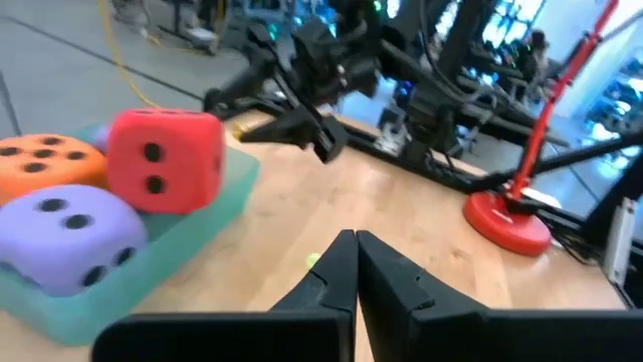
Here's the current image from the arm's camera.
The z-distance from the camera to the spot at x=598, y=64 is 4.59 m.
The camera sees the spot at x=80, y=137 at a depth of 0.33 m.
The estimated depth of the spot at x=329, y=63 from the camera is 0.35 m.
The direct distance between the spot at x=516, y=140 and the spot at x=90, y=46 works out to 3.73 m.
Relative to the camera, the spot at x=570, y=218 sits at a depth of 0.64 m.
